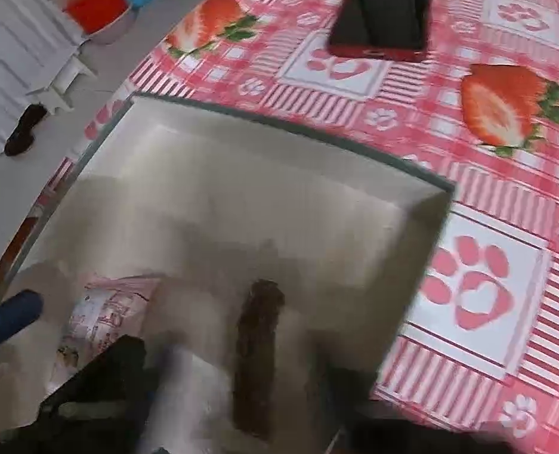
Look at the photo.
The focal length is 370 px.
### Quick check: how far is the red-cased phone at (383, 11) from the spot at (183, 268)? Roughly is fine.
~24 centimetres

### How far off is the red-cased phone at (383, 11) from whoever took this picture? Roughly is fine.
~25 centimetres

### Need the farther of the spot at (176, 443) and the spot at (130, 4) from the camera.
the spot at (130, 4)

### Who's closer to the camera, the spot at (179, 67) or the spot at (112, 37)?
the spot at (179, 67)

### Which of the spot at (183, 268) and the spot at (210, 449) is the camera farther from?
the spot at (183, 268)

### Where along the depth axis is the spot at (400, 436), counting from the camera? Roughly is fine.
~7 centimetres

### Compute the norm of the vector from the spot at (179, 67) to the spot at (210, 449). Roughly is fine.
~26 centimetres

